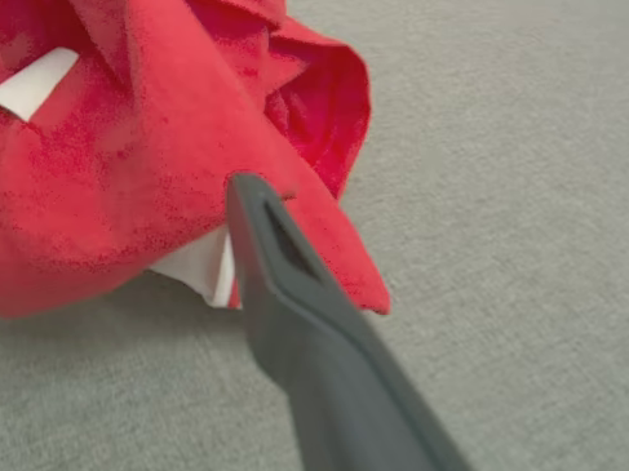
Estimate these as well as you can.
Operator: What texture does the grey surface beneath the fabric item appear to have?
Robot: The grey surface has a fine, woven-looking, slightly speckled texture.
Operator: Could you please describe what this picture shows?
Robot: The picture shows a crumpled red fabric item with white parts lying on a grey textured surface, with a dark grey gripper finger in the foreground.
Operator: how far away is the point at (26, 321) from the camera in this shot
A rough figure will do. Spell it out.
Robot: eighteen centimetres
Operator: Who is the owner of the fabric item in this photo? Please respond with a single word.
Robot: Unknown
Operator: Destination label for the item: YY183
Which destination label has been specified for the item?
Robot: The specified destination label is YY183.
